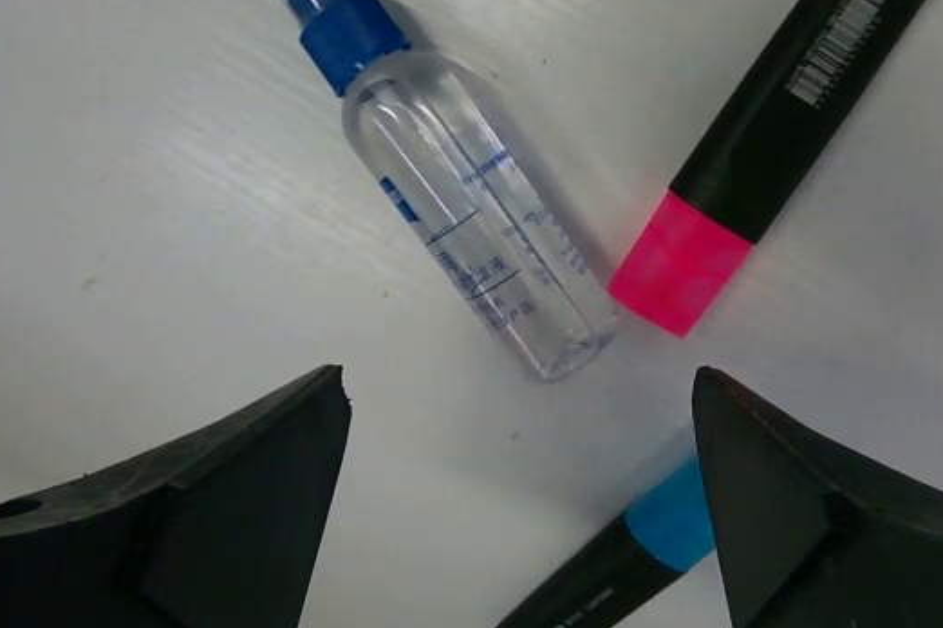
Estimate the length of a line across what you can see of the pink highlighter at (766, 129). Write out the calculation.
True size ≈ 2.6 cm
Edges: (726, 102), (814, 162)
Size in pixels = √((814 - 726)² + (162 - 102)²) = 107 px
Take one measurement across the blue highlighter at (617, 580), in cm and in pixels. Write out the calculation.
True size ≈ 2.5 cm
Edges: (587, 543), (638, 607)
Size in pixels = √((638 - 587)² + (607 - 543)²) = 82 px
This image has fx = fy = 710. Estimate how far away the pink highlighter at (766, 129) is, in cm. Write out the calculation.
Distance from the camera = focal length · true size / size in pixels = 710 · 2.6 / 107 = 17.3 cm
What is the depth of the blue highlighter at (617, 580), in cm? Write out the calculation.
Distance from the camera = focal length · true size / size in pixels = 710 · 2.5 / 82 = 21.6 cm
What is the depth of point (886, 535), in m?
0.065
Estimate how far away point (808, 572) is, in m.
0.083
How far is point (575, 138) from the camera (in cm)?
19.0
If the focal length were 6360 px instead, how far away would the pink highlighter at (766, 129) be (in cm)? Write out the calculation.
Distance from the camera = focal length · true size / size in pixels = 6360 · 2.6 / 107 = 154.5 cm
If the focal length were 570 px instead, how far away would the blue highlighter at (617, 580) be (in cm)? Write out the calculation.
Distance from the camera = focal length · true size / size in pixels = 570 · 2.5 / 82 = 17.4 cm
